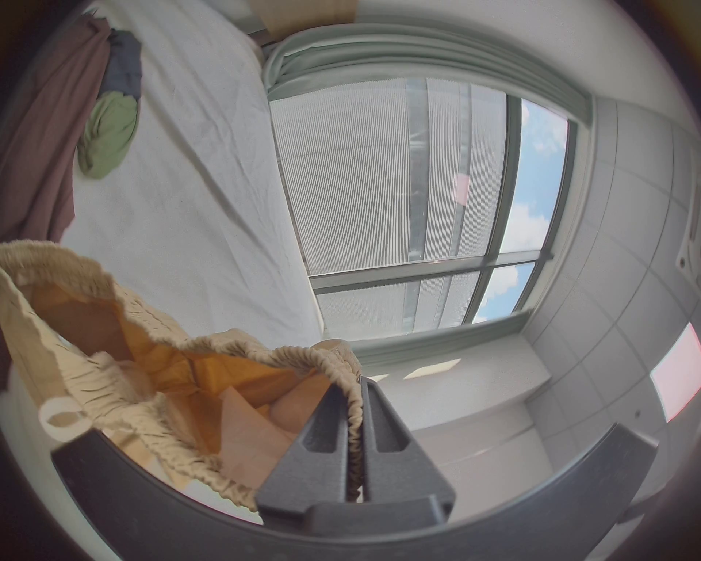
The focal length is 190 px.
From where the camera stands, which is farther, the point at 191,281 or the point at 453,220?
the point at 453,220

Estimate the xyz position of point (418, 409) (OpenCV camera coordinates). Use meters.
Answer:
(0.710, 1.326, 1.658)

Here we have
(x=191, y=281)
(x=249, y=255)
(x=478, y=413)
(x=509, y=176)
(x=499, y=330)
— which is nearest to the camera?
(x=191, y=281)

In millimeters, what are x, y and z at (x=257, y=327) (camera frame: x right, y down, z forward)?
(-292, 148, 558)

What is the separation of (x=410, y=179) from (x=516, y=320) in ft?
7.249

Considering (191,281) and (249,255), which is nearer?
(191,281)

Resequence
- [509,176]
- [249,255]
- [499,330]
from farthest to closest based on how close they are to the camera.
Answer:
[499,330]
[509,176]
[249,255]

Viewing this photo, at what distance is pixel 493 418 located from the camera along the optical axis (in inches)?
58.71

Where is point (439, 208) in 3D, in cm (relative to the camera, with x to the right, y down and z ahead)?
(65.9, -53.2, 127.1)

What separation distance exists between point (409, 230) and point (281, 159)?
1005 mm

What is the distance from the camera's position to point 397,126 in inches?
36.59

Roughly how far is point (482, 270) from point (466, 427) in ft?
5.407

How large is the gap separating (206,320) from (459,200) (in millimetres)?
1595

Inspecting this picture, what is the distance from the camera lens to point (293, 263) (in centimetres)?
104.3

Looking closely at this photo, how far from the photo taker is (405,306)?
169.2cm

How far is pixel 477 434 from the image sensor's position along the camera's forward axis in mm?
1414

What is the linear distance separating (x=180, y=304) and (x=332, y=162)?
1.099 m

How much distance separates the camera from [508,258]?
1493 mm

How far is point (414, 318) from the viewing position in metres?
1.806

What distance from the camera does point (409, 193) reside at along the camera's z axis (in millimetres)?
1195

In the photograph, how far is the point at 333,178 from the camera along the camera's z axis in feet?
3.610

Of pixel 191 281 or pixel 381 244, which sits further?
pixel 381 244

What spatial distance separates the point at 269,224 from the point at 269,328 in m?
0.432
